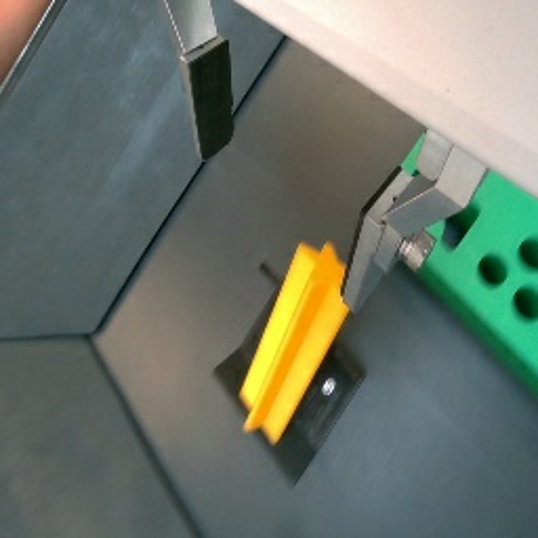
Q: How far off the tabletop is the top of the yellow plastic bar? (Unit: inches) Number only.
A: 5.2
